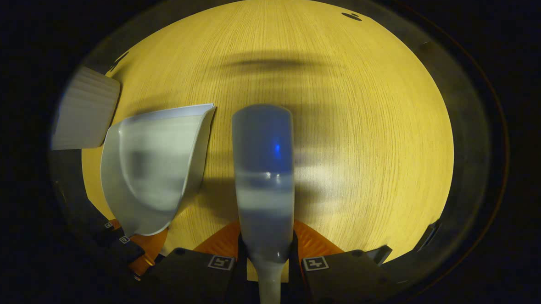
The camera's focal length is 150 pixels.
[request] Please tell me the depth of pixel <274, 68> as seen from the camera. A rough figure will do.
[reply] 13 cm, roughly.
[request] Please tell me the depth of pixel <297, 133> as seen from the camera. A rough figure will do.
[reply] 13 cm, roughly.
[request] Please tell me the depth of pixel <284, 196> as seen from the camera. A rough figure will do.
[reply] 8 cm, roughly.
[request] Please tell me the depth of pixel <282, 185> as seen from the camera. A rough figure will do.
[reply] 8 cm, roughly.
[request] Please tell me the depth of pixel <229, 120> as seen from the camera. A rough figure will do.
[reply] 13 cm, roughly.
